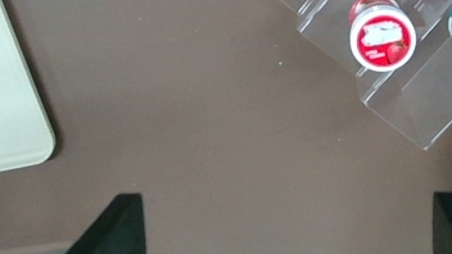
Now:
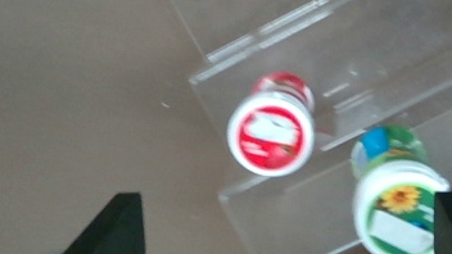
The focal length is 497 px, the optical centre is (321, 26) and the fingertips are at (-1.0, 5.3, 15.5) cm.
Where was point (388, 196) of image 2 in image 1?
out of view
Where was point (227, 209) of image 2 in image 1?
[372, 108]
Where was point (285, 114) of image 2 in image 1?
[386, 19]
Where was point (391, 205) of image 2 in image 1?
out of view
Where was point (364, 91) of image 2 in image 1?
out of view
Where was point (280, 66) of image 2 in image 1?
out of view
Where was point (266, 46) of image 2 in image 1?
out of view
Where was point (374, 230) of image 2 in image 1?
out of view
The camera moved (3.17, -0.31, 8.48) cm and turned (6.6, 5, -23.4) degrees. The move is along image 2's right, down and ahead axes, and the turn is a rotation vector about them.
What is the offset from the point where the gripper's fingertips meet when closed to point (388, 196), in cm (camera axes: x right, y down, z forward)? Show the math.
Match in image 1: out of view, so can't triangulate
Estimated depth: about 26.7 cm
Right of the camera = (x - centre x) * depth / focal length = (388 - 321) * 26.7 / 497 = 3.6 cm
Down from the camera = (y - centre y) * depth / focal length = (196 - 26) * 26.7 / 497 = 9.1 cm
From the fingertips = (right, down, depth) - fingertips = (3.6, 9.1, 26.7) - (-1.0, 5.3, 15.5) = (4.6, 3.8, 11.2) cm
Between the fingers? no
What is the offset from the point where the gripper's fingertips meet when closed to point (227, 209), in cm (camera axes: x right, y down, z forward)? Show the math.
Match in image 1: (372, 108)
Lens distortion: small
Corrected for the turn = (372, 108) rotated by (-6.6, -5, 23.4) degrees = (281, 172)
Parallax in x = 281 - 227 = 54 px
Pixels from centre = 281 - 321 = -40 px
Depth = (focal length * move right - pixels from centre * move ahead) / parallax = (497 * 3.17 - (-40) * 8.48) / 54 = (1575.49 - (-339.2)) / 54 = 1914.69 / 54 = 35.5 cm
Right of the camera: about -6.8 cm
Down from the camera: about 13.3 cm
From the fingertips = (right, down, depth) - fingertips = (-6.8, 13.3, 35.5) - (-1.0, 5.3, 15.5) = (-5.8, 8.0, 20.0) cm
Between the fingers? no
